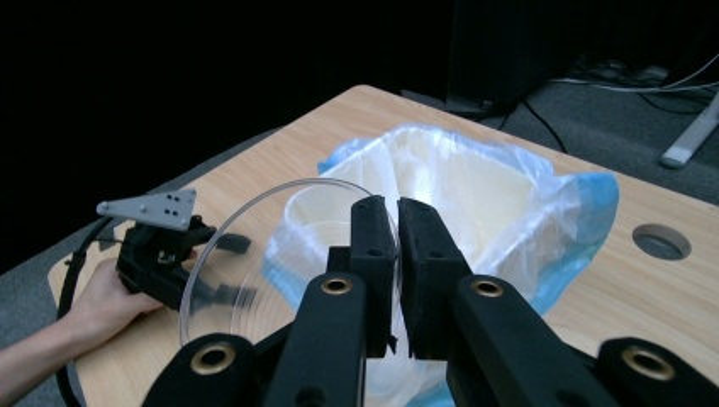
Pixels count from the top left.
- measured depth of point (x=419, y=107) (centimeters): 63.7
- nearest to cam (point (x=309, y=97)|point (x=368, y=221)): point (x=368, y=221)
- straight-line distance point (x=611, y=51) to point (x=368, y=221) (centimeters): 227.8
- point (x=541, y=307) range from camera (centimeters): 26.5
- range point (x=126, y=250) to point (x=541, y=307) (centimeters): 36.2
